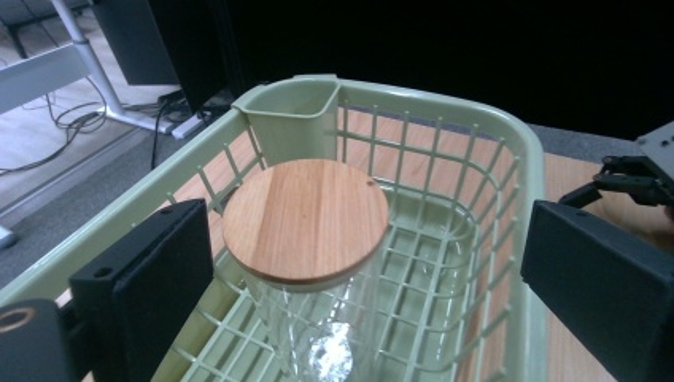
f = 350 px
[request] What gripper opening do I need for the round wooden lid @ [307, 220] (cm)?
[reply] About 6.6 centimetres.
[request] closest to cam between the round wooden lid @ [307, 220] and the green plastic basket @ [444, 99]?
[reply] The round wooden lid.
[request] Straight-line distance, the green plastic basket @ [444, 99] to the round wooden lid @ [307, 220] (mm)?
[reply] About 192 millimetres.
